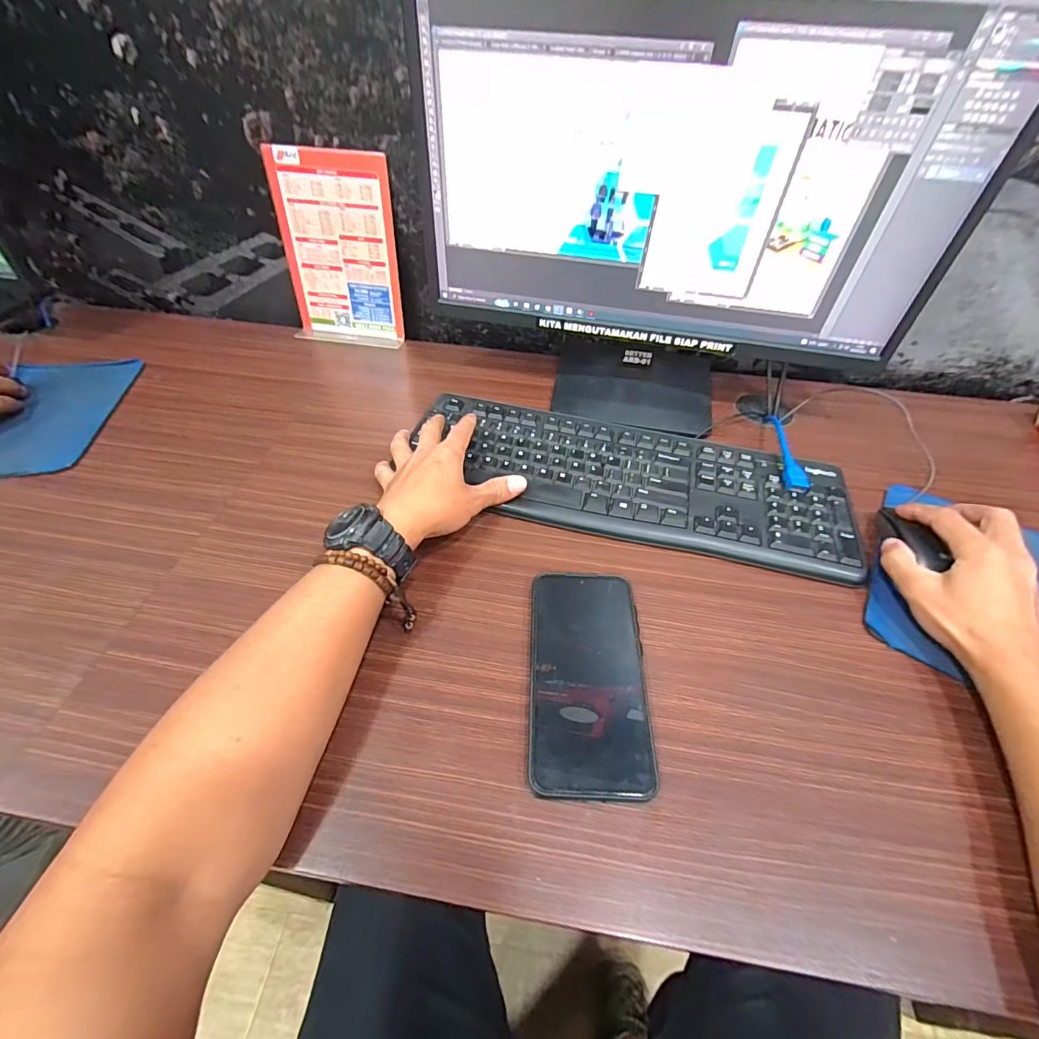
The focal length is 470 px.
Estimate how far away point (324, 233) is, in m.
0.586
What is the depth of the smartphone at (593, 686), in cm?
33.4
